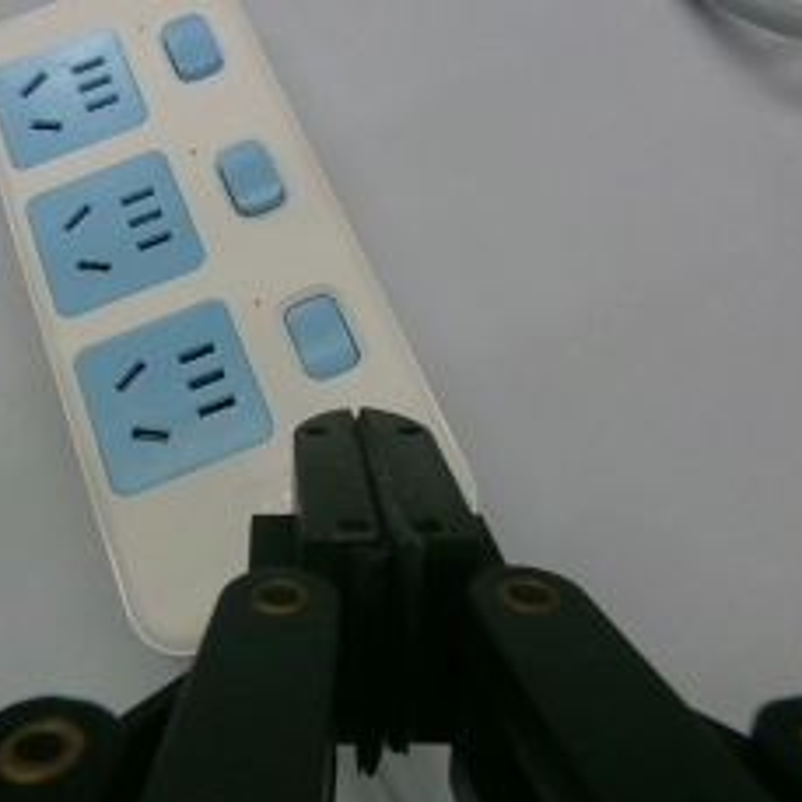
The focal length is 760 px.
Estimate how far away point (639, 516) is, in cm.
16.8
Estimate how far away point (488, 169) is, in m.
0.201
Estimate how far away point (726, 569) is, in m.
0.162
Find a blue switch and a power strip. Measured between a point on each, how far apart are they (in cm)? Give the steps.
Blue switch: at (327, 351), depth ~ 15.5 cm
Power strip: at (215, 313), depth ~ 16.0 cm
Gap in the image plane ~ 2.5 cm
Depth gap = 16.0 - 15.5 = 0.5 cm
Distance = sqrt(gap in the image plane**2 + depth gap**2) = sqrt(2.5**2 + 0.5**2) = 2.5 cm
